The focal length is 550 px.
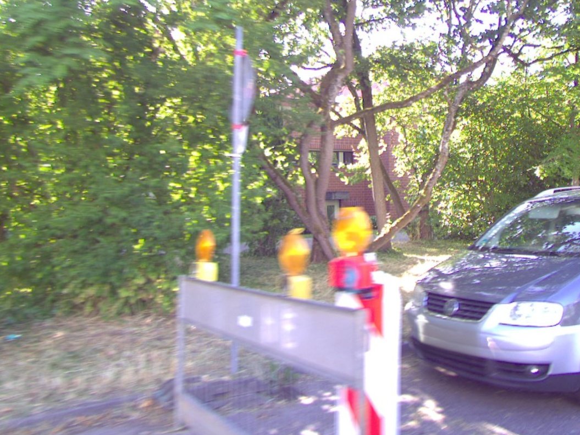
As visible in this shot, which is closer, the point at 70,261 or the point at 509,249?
the point at 509,249

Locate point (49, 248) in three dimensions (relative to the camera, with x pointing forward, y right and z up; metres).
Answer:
(7.27, -3.03, -0.36)

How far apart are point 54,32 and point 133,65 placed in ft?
3.74

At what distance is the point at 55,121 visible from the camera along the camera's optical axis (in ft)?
18.9

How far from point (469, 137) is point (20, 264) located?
12265 millimetres

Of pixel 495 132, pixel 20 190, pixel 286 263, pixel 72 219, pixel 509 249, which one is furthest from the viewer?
pixel 495 132

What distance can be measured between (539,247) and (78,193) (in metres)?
4.75

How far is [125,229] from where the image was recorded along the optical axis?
231 inches

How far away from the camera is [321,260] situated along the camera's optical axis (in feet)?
33.3

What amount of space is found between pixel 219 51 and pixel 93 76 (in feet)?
5.17

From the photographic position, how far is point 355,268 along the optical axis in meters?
9.56

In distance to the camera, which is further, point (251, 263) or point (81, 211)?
point (251, 263)

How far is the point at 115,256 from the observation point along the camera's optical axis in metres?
6.01

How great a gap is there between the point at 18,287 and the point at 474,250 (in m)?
6.57

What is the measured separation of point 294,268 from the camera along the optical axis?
9.87 metres

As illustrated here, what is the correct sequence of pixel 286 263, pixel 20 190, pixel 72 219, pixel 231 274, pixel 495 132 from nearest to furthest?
pixel 72 219 → pixel 20 190 → pixel 231 274 → pixel 286 263 → pixel 495 132

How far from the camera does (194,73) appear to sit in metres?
4.68

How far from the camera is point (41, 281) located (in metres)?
7.19

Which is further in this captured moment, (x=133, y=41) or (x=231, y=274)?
(x=231, y=274)

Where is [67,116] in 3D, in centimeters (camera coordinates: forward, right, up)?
(610, -240, 106)

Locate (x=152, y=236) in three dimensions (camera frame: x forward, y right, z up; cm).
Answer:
(612, -148, -19)

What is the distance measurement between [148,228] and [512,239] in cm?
367

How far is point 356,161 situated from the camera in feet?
54.4
